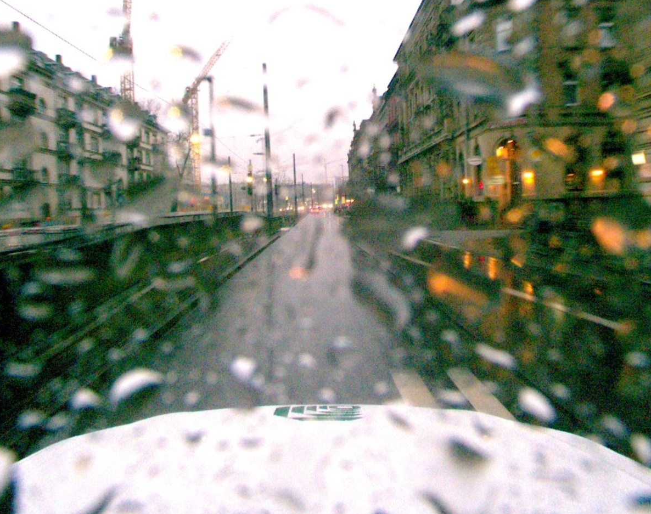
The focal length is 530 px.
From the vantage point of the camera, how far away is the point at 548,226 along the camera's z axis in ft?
47.6

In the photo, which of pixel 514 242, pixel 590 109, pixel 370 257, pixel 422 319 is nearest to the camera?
pixel 422 319

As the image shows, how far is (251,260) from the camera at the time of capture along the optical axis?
14768mm

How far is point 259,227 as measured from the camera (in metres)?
23.1

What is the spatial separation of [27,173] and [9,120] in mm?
4743

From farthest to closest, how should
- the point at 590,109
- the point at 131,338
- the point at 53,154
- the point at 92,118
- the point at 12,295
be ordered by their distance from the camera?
the point at 92,118, the point at 53,154, the point at 590,109, the point at 131,338, the point at 12,295

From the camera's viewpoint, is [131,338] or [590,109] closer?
[131,338]

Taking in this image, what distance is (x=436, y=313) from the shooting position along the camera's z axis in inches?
294

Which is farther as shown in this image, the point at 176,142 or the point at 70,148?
the point at 70,148

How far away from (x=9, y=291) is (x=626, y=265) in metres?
10.1

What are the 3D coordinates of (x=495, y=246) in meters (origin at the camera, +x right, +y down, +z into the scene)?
(5.39, -0.38, 17.28)

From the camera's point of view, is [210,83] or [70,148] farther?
[70,148]

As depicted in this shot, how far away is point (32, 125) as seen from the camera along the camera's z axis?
4555 cm

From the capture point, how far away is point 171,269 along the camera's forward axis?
30.4 feet

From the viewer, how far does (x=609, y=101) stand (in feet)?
57.8

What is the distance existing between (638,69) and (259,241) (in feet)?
47.1

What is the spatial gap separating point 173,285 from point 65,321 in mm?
3697

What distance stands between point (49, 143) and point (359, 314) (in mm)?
49939

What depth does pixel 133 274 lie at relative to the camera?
7.30 metres

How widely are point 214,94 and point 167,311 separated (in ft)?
27.8

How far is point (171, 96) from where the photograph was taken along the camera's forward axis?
13750mm

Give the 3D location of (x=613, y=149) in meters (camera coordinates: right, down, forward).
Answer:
(16.89, -6.33, 31.47)

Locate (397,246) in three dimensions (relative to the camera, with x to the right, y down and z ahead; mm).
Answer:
(5981, -1003, 45982)
